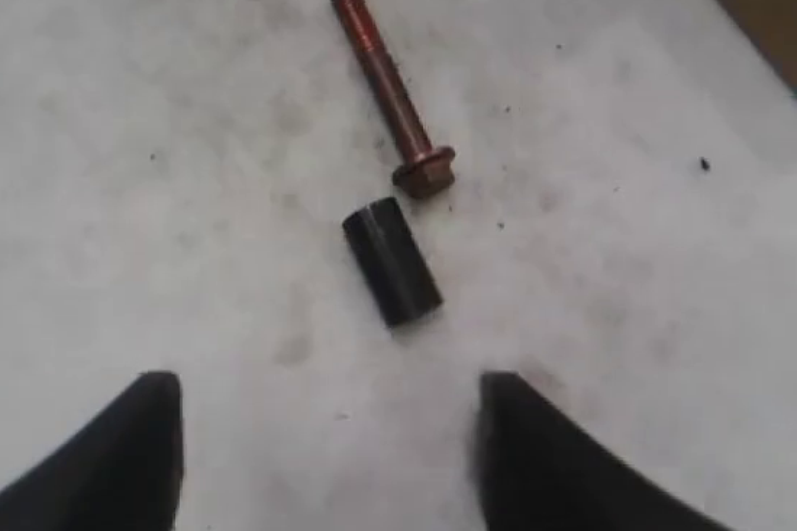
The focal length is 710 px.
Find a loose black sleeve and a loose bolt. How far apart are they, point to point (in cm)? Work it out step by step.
Loose black sleeve: pixel (391, 263), depth ≈ 21.2 cm
Loose bolt: pixel (390, 83), depth ≈ 23.0 cm
Difference in the image plane ≈ 5.7 cm
Depth difference = 23.0 - 21.2 = 1.8 cm
Distance = √(difference in the image plane² + depth difference²) = √(5.7² + 1.8²) = 6.0 cm
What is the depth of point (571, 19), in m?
0.257
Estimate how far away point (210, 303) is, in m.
0.214
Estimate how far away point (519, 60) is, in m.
0.250
